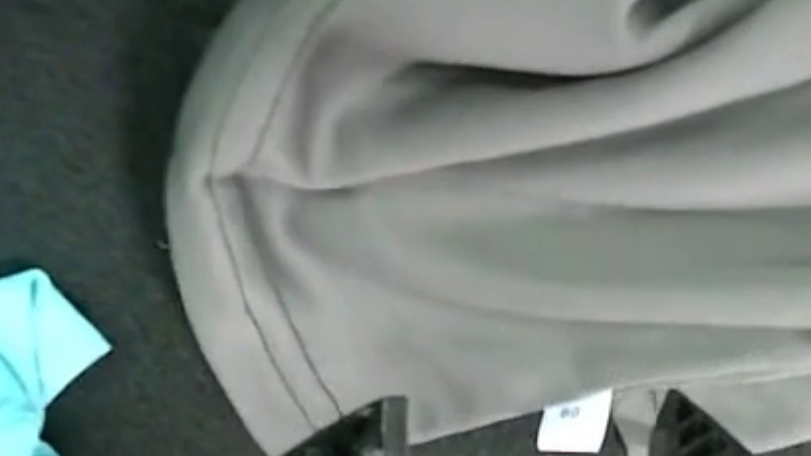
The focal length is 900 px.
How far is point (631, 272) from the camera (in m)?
0.170
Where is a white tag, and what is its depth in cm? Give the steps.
Location: (574, 425)
Opposite edges: (542, 422), (607, 422)
Span in pixels = 607 - 542 = 65 px
True span: about 1.5 cm
Depth = focal length * true span / span in pixels = 900 * 1.5 / 65 = 20.8 cm
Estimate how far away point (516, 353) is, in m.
0.185
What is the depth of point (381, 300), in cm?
17.9
